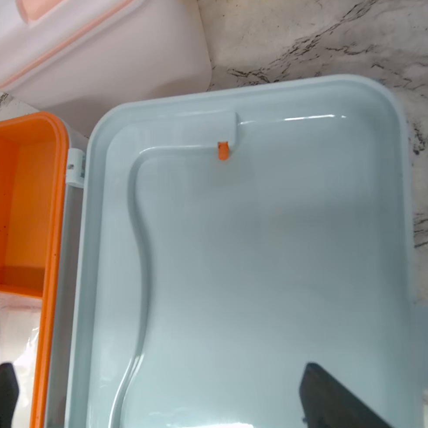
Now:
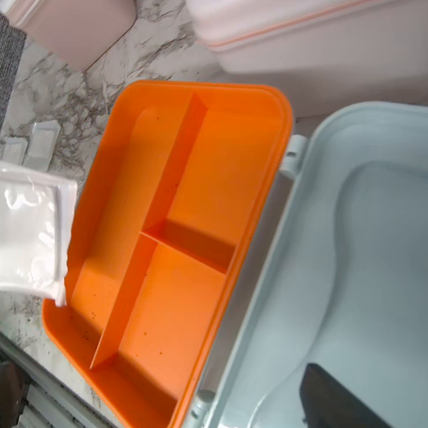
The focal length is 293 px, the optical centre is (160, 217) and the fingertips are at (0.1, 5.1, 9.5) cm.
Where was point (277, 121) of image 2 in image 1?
[56, 141]
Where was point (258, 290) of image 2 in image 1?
[78, 303]
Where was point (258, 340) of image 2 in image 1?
[94, 354]
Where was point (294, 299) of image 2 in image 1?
[114, 302]
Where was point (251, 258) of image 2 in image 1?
[64, 274]
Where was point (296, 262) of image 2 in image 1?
[108, 265]
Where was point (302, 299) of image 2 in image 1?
[121, 300]
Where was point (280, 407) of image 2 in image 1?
[135, 403]
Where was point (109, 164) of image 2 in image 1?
out of view
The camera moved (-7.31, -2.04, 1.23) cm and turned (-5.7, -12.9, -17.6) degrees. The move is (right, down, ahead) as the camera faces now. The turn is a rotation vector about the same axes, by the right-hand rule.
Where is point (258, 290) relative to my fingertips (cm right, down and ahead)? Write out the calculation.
Match in image 1: (78, 303)
Lens distortion: small
Without the rotation = (78, 303) rotated by (5.7, 12.9, 17.6) degrees = (130, 252)
Shift in x = 130 − 258 = -128 px
Pixels from centre = 130 − 160 = -30 px
Depth = (focal length × move right − pixels from centre × move ahead) / shift = (293 × (-7.31) − (-30) × 1.23) / (-128) = (-2141.83 − (-36.9)) / (-128) = -2104.93 / (-128) = 16.4 cm
Right of the camera ≈ 5.5 cm
Down from the camera ≈ 3.8 cm
From the fingertips = (right, down, depth) − fingertips = (5.5, 3.8, 16.4) − (0.1, 5.1, 9.5) = (5.4, -1.3, 6.9) cm
Between the fingers? no
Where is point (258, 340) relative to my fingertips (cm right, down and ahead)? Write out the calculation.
Match in image 1: (94, 354)
Lens distortion: small
Without the rotation = (94, 354) rotated by (5.7, 12.9, 17.6) degrees = (130, 302)
Shift in x = 130 − 258 = -128 px
Pixels from centre = 130 − 160 = -30 px
Depth = (focal length × move right − pixels from centre × move ahead) / shift = (293 × (-7.31) − (-30) × 1.23) / (-128) = (-2141.83 − (-36.9)) / (-128) = -2104.93 / (-128) = 16.4 cm
Right of the camera ≈ 5.5 cm
Down from the camera ≈ 6.4 cm
From the fingertips = (right, down, depth) − fingertips = (5.5, 6.4, 16.4) − (0.1, 5.1, 9.5) = (5.4, 1.3, 6.9) cm
Between the fingers? no
